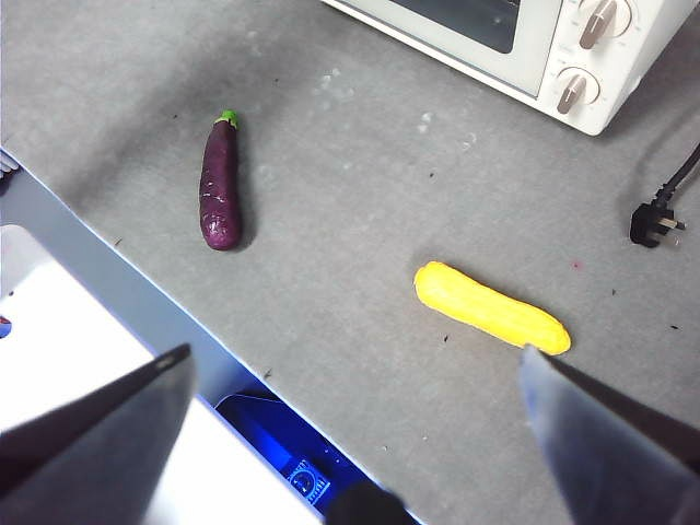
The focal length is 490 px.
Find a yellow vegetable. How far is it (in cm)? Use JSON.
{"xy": [445, 290], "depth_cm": 40.7}
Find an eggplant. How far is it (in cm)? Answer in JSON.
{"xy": [220, 207], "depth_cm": 46.5}
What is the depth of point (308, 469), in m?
0.941
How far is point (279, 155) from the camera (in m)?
0.518
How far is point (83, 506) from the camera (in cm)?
8.5
